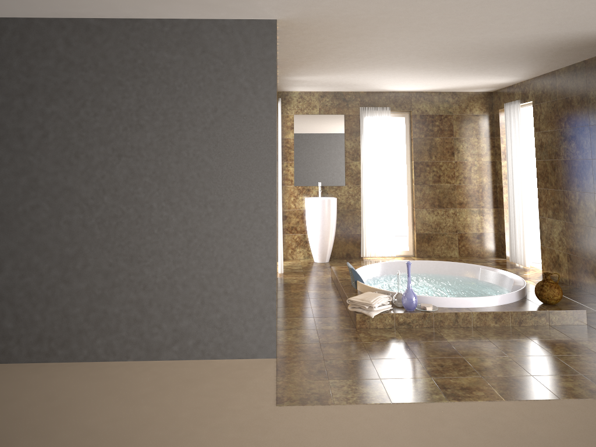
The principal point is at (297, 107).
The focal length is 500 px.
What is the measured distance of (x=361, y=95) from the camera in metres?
7.73

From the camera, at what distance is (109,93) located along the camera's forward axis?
149 inches

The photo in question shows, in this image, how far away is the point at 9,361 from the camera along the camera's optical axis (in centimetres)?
354

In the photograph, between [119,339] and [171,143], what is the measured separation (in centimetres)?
143

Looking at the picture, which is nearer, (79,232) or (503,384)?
(503,384)

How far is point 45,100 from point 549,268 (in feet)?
19.3

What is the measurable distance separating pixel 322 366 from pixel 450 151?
4879mm

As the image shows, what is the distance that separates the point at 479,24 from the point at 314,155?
13.1 feet

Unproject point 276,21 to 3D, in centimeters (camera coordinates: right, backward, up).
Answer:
(-17, -389, 67)

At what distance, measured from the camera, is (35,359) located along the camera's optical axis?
11.6 feet

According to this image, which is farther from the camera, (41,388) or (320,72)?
(320,72)

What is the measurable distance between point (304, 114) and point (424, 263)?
9.09ft

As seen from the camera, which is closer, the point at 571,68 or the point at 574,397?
the point at 574,397

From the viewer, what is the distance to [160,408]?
2.87 m

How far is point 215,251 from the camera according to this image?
145 inches

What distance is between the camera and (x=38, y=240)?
3.64 metres

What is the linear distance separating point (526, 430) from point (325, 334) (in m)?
1.79

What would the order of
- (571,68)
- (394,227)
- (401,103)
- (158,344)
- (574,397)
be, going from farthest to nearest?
(394,227), (401,103), (571,68), (158,344), (574,397)

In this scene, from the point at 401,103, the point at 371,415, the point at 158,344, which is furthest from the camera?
the point at 401,103

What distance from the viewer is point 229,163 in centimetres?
375

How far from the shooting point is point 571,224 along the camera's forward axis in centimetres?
572

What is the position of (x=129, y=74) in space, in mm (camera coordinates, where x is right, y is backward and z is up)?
(-1273, -3801, 249)

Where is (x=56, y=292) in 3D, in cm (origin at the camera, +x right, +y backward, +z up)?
(-173, -360, -132)
